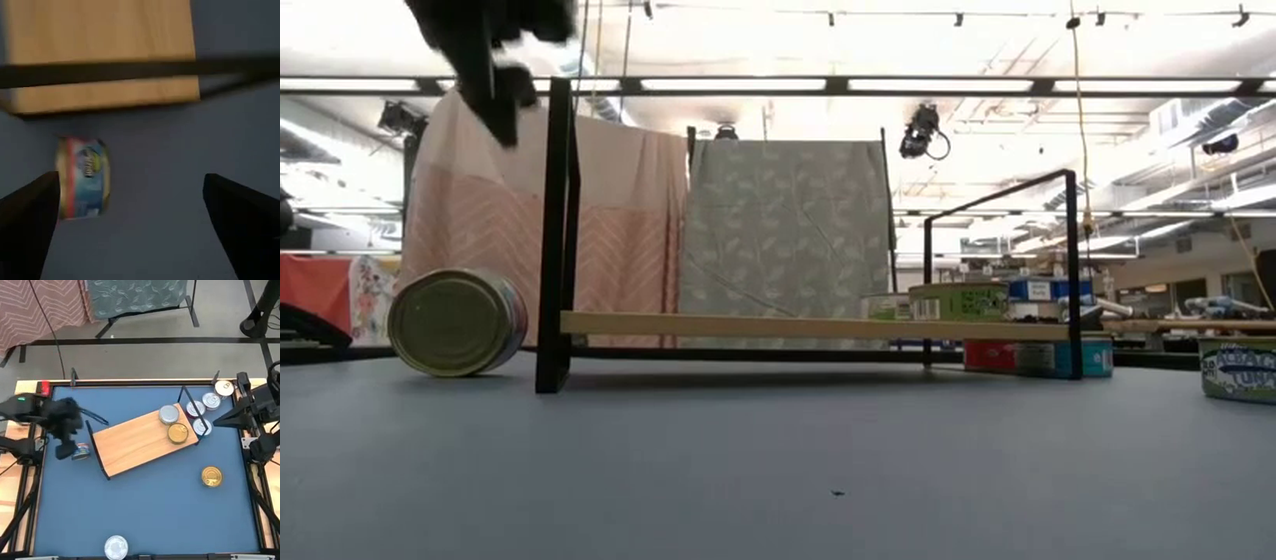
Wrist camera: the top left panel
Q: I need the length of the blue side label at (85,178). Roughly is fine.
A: approximately 70 millimeters
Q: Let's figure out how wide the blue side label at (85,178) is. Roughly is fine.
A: approximately 26 millimeters
